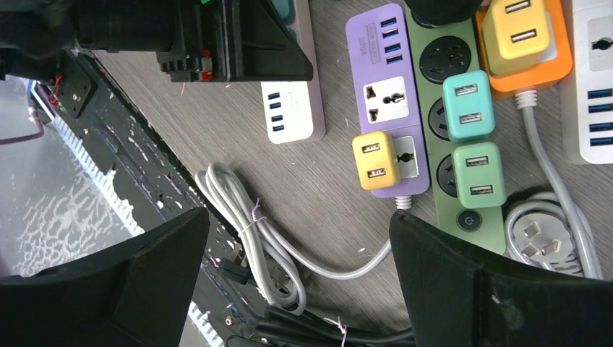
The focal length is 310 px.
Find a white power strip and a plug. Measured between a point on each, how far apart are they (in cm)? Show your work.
White power strip: at (586, 88), depth ≈ 20.4 cm
Plug: at (467, 94), depth ≈ 19.2 cm
Gap across the image ≈ 8.6 cm
Depth gap = 20.4 − 19.2 = 1.2 cm
Distance = √(gap across the image² + depth gap²) = √(8.6² + 1.2²) = 8.7 cm
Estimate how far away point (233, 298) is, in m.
0.369
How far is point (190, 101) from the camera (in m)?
0.385
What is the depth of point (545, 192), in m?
0.229
